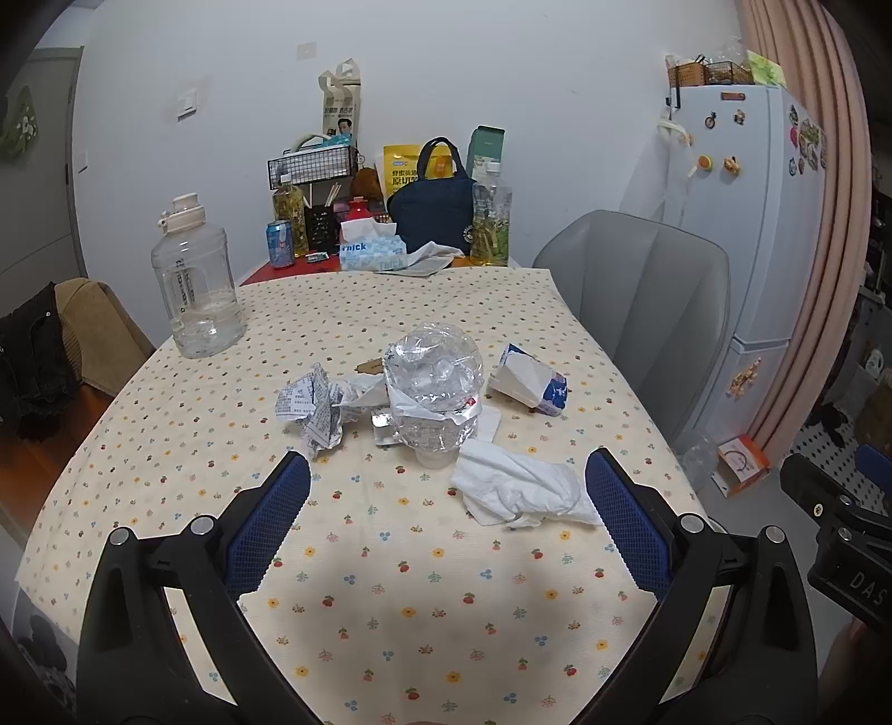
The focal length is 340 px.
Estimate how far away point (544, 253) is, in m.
0.757
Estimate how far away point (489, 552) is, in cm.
20.1
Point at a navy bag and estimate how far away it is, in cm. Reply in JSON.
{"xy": [432, 209], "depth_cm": 73.6}
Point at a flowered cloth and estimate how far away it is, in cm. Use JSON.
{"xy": [394, 610], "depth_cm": 16.4}
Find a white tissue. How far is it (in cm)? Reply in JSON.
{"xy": [515, 489], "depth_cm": 20.4}
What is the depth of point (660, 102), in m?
0.842
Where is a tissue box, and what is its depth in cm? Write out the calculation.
Pixel: (524, 378)
Endpoints: (522, 402), (542, 362)
Span in pixels = sqrt((542 - 522)^2 + (402 - 362)^2) = 45 px
True span: about 4.1 cm
Distance = focal length * true span / span in pixels = 340 * 4.1 / 45 = 31.0 cm
